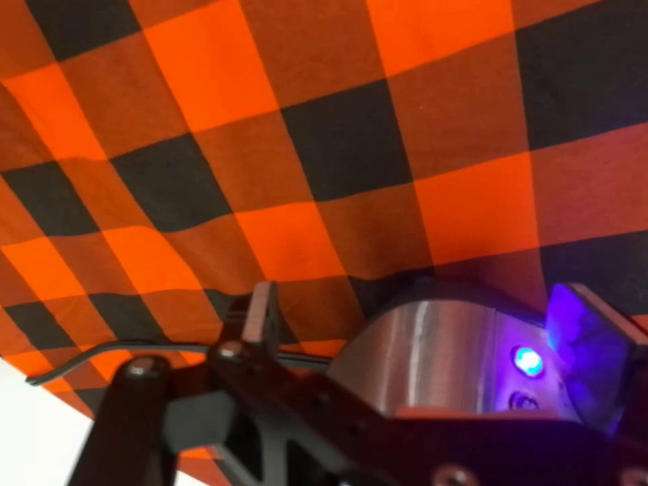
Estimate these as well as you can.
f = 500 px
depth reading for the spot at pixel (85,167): 0.219 metres
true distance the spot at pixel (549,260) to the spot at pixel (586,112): 0.056 metres
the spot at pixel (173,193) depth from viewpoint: 0.213 metres
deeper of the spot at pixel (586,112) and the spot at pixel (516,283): the spot at pixel (516,283)
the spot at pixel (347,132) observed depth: 0.174 metres
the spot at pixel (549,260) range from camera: 0.181 metres
